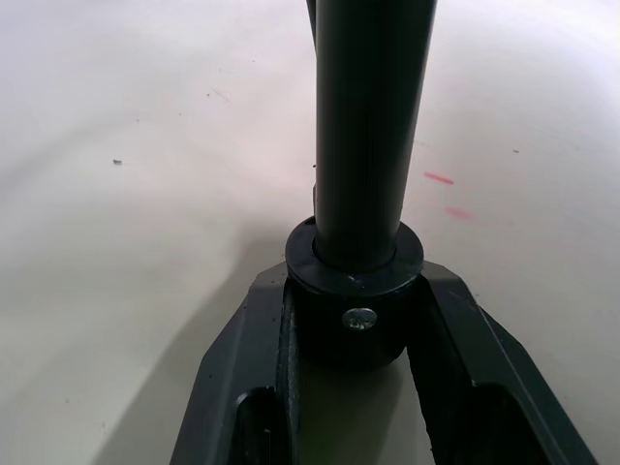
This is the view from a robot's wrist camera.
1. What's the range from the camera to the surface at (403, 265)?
I'd say 2.9 in.
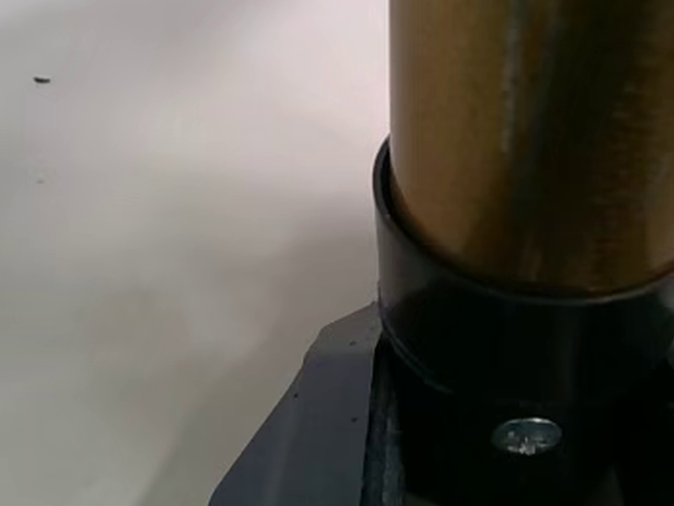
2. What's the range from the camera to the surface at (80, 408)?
I'd say 3.9 in.
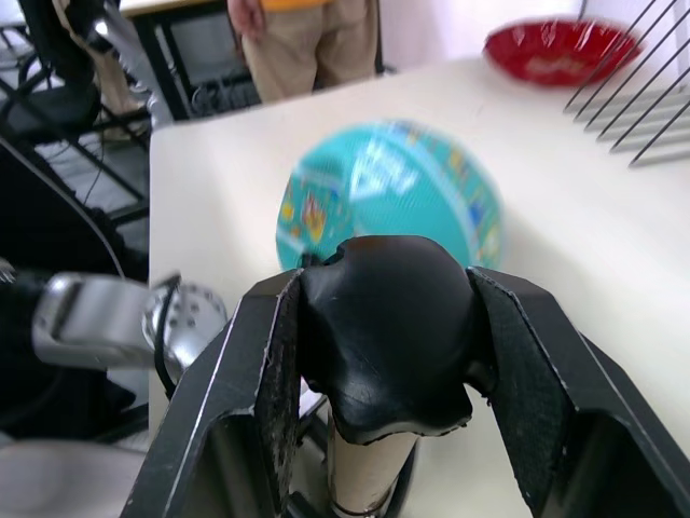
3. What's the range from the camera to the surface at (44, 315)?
I'd say 11.1 in.
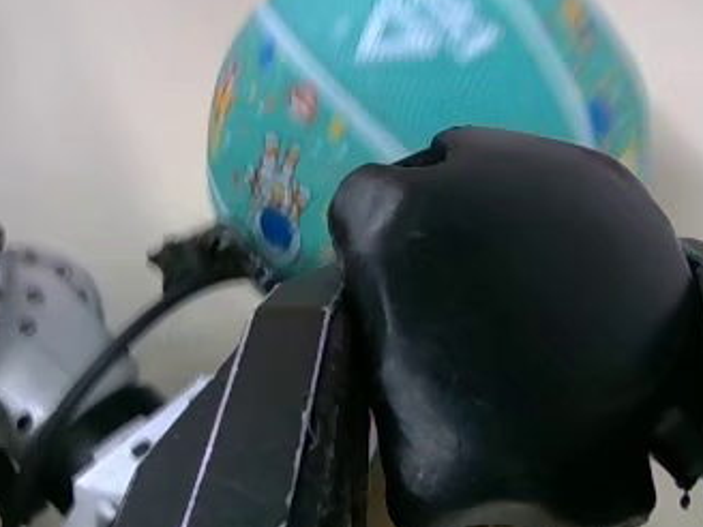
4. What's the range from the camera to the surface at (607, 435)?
I'd say 2.9 in.
